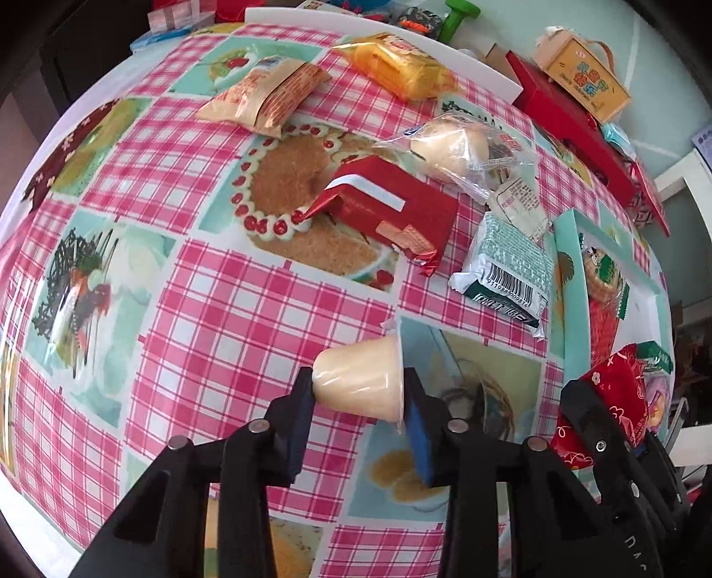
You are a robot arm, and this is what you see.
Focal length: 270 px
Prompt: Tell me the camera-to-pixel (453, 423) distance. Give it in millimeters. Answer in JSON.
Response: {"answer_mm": 76}

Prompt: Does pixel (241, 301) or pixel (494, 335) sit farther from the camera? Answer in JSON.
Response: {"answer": "pixel (494, 335)"}

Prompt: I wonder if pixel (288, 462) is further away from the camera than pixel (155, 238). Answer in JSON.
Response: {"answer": false}

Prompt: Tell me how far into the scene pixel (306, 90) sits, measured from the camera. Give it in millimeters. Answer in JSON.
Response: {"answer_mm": 152}

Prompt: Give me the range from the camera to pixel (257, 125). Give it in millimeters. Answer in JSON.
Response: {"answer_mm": 138}

